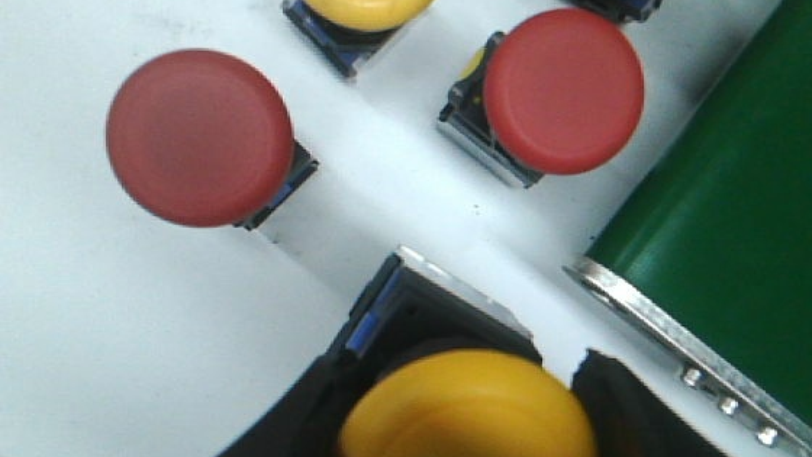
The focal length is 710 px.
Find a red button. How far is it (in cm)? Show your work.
Pixel: (197, 125)
Edges: (199, 50), (199, 225)
Apparent size = 225 − 50 = 175 px
Real size ≈ 3.7 cm
Depth = focal length × real size ÷ apparent size = 710 × 3.7 ÷ 175 = 15.0 cm
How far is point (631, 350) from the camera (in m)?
0.252
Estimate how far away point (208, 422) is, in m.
0.230
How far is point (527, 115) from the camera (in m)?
0.163
